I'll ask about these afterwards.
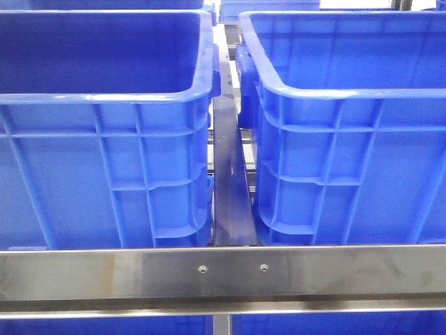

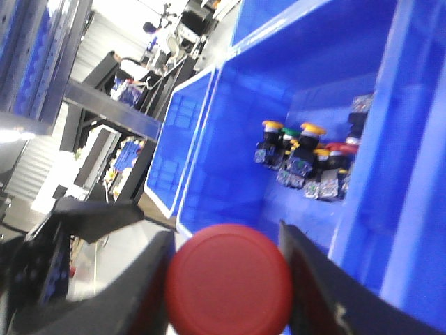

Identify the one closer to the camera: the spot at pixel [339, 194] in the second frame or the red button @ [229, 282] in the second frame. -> The red button @ [229, 282] in the second frame
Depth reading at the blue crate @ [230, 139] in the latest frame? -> 25.5 inches
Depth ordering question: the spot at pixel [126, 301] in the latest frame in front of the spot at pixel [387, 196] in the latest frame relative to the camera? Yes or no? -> Yes
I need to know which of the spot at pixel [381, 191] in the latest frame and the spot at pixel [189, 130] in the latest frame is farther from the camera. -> The spot at pixel [189, 130] in the latest frame
